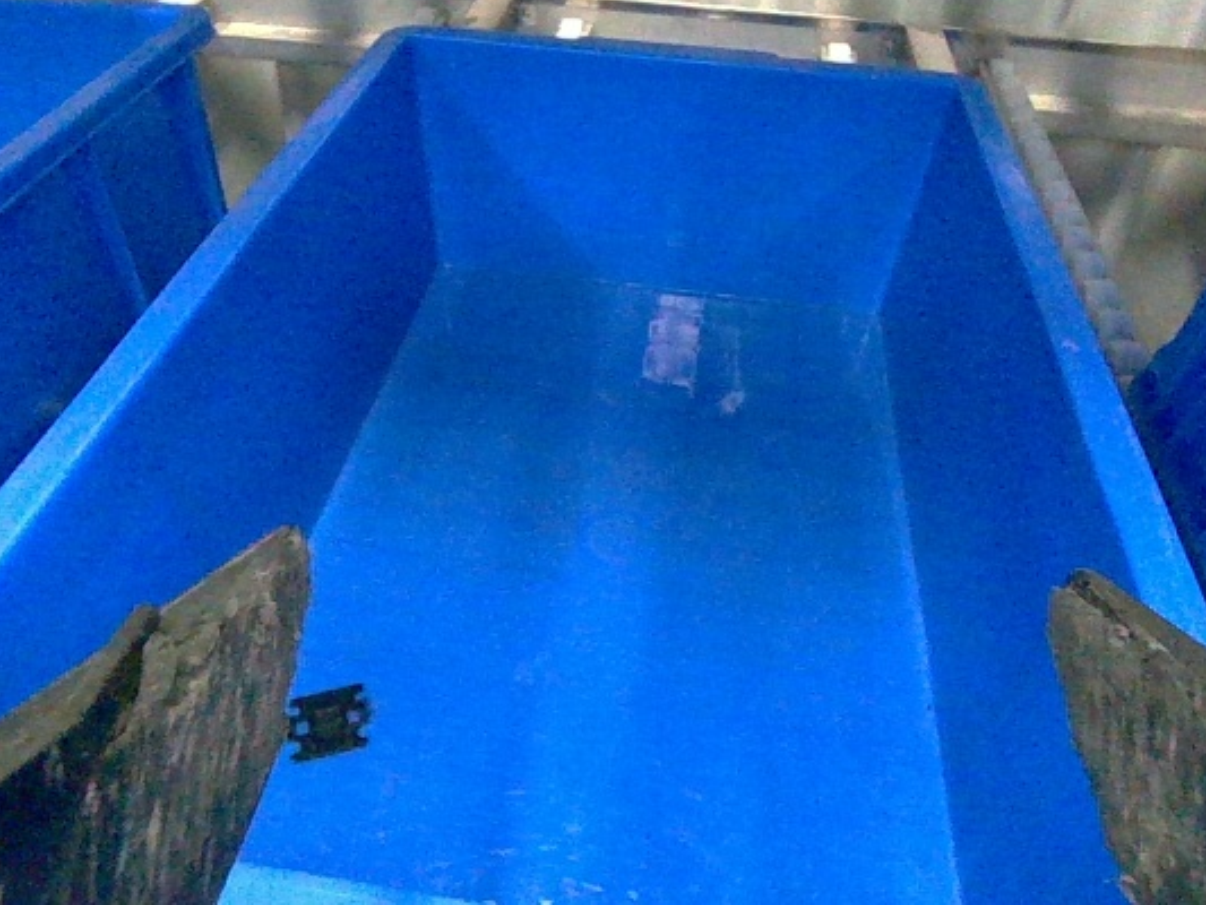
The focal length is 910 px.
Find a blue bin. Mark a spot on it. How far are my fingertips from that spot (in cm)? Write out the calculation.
Where the fingertips would meet: pixel (676, 564), depth ≈ 10.2 cm
Blue bin: pixel (670, 385), depth ≈ 58.0 cm
Forward = object depth − fingertip depth = 58.0 − 10.2 = 47.8 cm
Right of the fingertips ≈ 3.8 cm
Down from the fingertips ≈ -1.4 cm
Straight-line distance = √(forward² + right² + down²) = √(47.8² + 3.8² + (-1.4)²) = 48.0 cm
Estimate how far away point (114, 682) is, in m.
0.076
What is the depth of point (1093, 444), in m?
0.305
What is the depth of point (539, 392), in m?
0.571
